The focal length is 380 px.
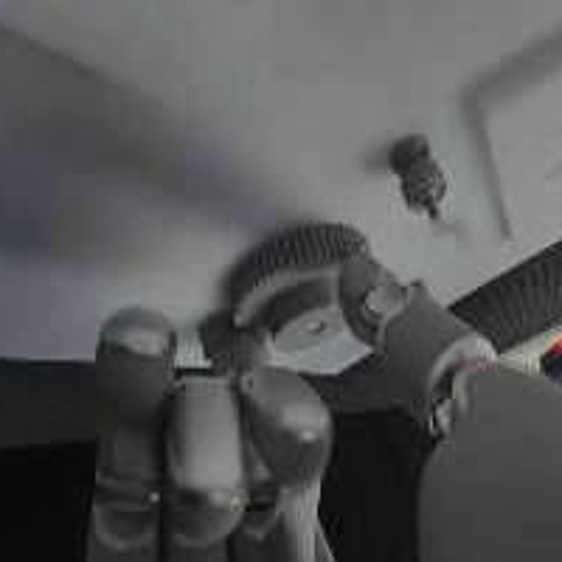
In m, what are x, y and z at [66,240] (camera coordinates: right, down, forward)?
(-0.061, -0.012, 0.101)

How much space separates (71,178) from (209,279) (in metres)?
0.065

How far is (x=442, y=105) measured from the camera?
0.332 ft

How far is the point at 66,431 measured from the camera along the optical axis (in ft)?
0.751

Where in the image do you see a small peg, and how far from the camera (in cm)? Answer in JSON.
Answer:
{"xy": [420, 167], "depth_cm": 10.7}

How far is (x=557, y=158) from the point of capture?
122 millimetres

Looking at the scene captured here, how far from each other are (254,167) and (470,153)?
75 mm

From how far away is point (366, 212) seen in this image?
13.8 centimetres

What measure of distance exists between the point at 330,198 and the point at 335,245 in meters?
0.014

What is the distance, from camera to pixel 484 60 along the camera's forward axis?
8.9cm

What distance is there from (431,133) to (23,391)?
0.200 meters

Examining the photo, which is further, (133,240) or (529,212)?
(529,212)

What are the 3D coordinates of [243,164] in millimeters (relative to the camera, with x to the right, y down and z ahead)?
(-11, -25, 103)

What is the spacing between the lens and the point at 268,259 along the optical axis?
0.440ft

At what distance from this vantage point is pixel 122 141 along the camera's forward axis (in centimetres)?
8.5

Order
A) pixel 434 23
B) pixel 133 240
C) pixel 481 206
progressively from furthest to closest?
pixel 481 206, pixel 133 240, pixel 434 23

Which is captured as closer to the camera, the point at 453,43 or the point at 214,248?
the point at 453,43

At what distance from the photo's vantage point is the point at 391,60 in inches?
3.40
